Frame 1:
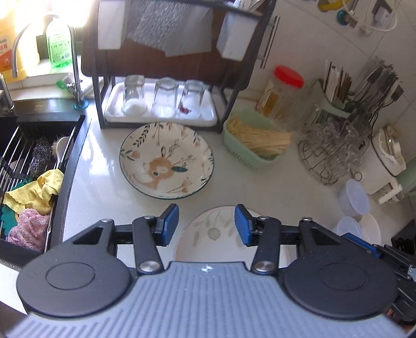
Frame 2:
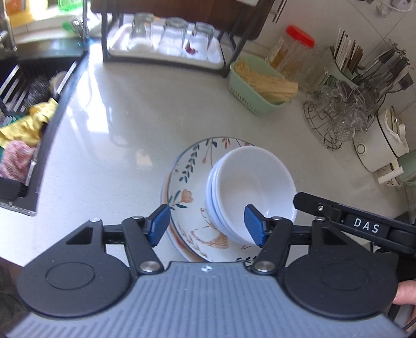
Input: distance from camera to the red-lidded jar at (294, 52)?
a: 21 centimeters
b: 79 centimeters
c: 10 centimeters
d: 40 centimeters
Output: d
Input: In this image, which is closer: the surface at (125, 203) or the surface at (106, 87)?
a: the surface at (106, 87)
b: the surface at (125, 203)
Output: b
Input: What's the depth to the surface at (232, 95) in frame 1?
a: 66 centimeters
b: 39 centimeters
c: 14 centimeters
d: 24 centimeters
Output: b
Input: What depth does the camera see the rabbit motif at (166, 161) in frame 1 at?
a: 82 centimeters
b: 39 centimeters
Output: b
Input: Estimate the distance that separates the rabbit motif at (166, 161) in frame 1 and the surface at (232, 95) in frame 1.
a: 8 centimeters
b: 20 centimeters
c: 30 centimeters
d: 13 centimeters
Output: b
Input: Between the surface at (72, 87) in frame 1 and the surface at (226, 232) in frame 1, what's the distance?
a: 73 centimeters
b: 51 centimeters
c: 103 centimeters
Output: b
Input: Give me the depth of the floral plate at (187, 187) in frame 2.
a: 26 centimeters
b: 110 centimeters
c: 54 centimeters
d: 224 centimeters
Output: a
